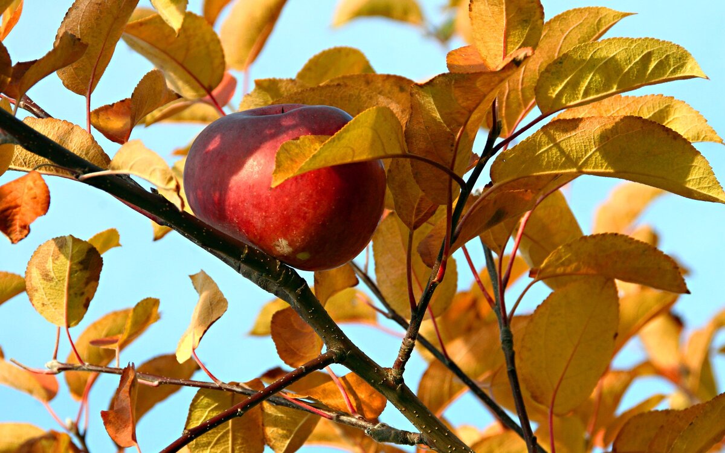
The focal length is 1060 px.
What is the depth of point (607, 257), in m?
0.486
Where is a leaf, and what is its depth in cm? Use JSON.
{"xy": [611, 71], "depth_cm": 37.3}
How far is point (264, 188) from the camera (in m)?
0.398
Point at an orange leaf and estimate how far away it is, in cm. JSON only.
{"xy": [122, 410], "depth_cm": 40.7}
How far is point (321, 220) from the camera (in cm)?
40.3
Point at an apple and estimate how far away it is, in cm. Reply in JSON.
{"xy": [287, 206], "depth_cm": 40.0}
